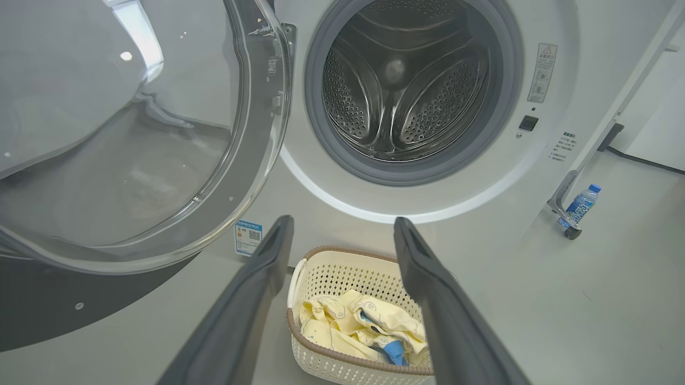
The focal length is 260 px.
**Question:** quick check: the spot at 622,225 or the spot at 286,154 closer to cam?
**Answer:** the spot at 286,154

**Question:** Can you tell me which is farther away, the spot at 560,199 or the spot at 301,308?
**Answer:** the spot at 560,199

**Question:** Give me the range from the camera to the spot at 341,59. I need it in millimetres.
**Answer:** 420 millimetres

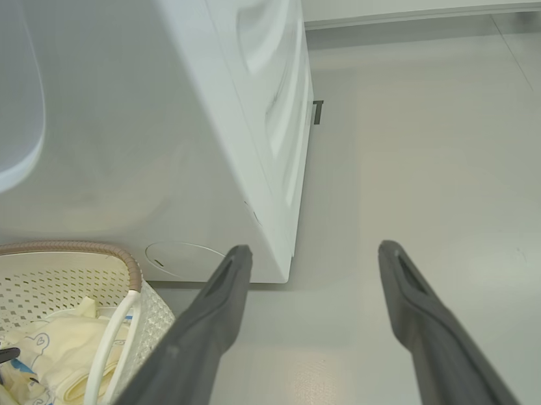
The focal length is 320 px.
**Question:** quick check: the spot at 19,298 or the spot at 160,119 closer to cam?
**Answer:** the spot at 160,119

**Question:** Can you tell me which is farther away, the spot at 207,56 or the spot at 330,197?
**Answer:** the spot at 330,197

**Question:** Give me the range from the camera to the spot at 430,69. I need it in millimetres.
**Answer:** 682 millimetres

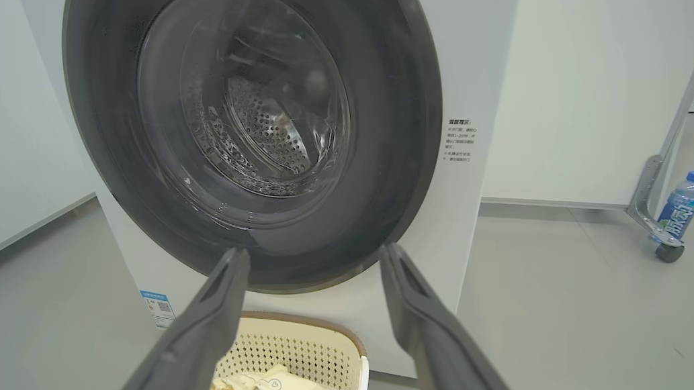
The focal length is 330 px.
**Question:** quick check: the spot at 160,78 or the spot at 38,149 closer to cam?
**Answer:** the spot at 160,78

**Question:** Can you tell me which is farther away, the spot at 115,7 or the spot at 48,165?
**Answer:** the spot at 48,165

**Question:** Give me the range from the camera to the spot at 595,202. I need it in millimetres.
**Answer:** 1034 millimetres

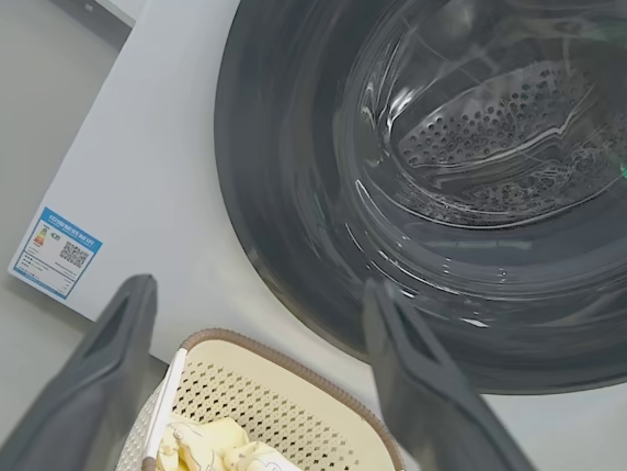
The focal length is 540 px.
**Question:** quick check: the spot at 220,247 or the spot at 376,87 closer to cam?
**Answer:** the spot at 376,87

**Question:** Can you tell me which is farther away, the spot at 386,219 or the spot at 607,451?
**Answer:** the spot at 607,451

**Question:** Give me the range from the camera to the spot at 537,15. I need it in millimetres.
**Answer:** 409 millimetres

